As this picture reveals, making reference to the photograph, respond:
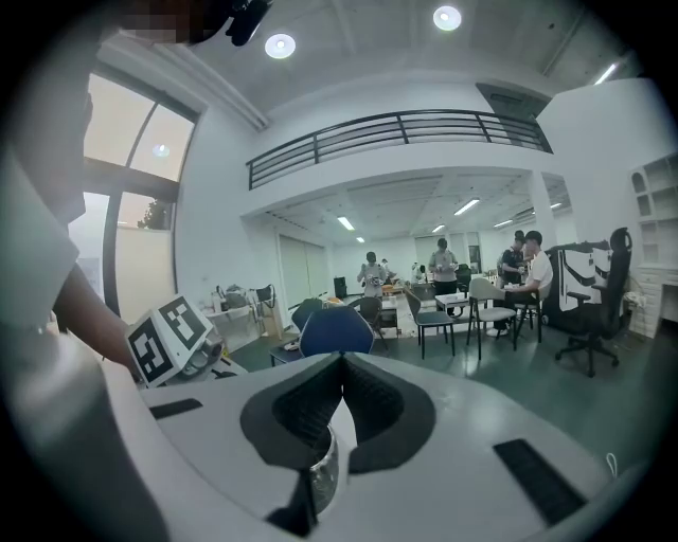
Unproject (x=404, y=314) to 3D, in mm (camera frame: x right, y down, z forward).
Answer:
(1518, 1036, 3685)

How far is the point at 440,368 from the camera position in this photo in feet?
4.64

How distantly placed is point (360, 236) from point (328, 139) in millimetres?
4656

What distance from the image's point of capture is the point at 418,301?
5.133 ft

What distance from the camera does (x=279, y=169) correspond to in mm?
2883

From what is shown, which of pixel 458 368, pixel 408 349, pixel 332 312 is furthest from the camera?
pixel 408 349

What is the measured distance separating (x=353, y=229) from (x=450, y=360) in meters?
4.50

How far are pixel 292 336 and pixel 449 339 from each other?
308.6 cm

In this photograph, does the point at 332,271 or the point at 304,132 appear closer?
the point at 304,132

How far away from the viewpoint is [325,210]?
4058mm

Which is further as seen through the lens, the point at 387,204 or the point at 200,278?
the point at 387,204

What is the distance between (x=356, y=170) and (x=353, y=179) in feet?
0.52

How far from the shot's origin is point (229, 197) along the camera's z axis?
2.71 m

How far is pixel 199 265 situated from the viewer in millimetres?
2159

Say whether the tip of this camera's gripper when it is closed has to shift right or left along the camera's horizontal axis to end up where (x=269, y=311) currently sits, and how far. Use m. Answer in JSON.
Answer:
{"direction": "left", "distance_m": 1.349}

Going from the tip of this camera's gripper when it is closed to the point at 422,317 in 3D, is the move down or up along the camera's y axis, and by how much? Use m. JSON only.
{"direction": "down", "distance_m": 0.478}

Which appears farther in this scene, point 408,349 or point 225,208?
point 225,208

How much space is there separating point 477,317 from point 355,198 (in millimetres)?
3298

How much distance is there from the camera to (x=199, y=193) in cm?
210.6

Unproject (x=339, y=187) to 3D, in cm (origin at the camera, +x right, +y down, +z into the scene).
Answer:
(-3.7, -145.8, 257.1)

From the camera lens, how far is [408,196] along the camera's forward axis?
3.57m

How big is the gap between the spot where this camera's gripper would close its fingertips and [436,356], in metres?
2.17

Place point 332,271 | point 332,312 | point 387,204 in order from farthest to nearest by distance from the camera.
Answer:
point 332,271 → point 387,204 → point 332,312

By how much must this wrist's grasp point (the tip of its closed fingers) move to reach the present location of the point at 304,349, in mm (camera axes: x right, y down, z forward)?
(-240, 464, 887)

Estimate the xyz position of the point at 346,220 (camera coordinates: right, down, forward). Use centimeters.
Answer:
(14.1, -137.7, 414.2)

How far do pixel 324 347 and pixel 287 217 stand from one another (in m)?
4.12

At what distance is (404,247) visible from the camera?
6.69 meters
